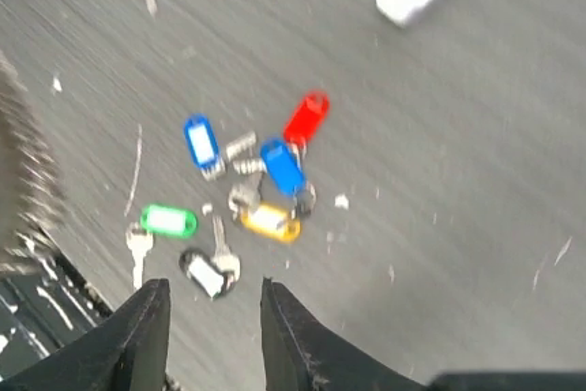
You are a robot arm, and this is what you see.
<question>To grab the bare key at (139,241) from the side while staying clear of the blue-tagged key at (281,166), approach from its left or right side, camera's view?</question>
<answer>left</answer>
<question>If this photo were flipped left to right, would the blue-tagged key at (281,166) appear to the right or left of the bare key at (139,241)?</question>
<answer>left</answer>
